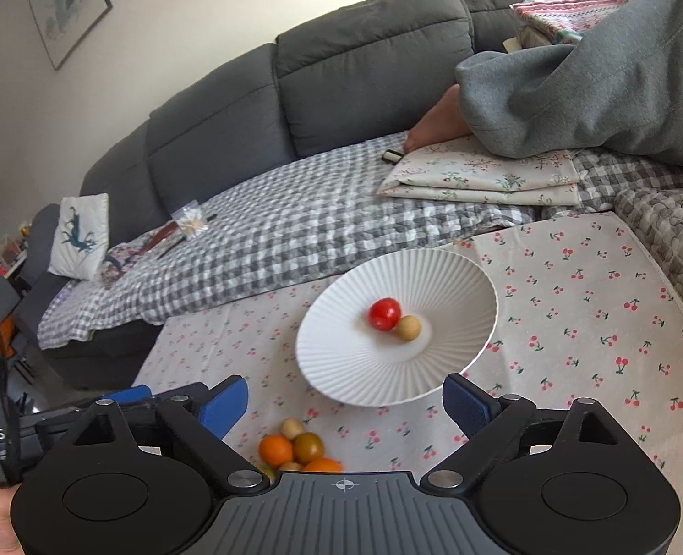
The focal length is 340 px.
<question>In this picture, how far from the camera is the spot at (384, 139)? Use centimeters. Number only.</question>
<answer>85.0</answer>
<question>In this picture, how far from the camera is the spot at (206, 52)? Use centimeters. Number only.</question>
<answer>105.2</answer>
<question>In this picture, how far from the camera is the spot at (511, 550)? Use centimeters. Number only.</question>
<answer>3.4</answer>
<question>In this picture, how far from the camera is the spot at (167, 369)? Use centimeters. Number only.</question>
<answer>51.4</answer>
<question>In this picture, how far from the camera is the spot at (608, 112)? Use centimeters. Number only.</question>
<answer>32.3</answer>
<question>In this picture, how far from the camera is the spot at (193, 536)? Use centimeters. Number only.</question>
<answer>3.8</answer>
